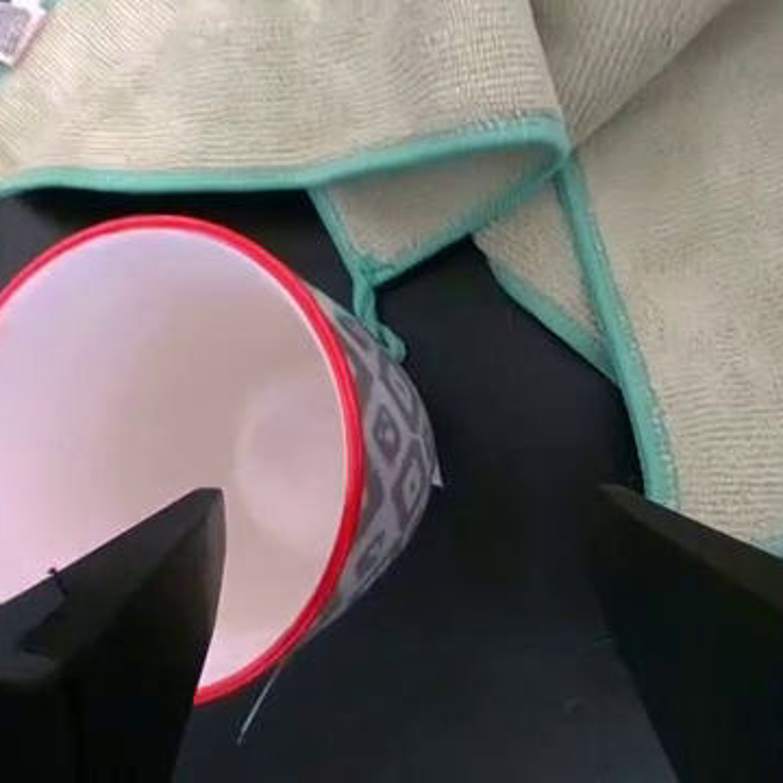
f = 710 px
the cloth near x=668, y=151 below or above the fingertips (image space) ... above
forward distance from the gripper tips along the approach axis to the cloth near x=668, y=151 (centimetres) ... 9.8
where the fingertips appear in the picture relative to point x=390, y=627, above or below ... above
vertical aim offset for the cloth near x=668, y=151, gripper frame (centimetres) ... up by 5.1
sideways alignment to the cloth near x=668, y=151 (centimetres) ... right by 7.6
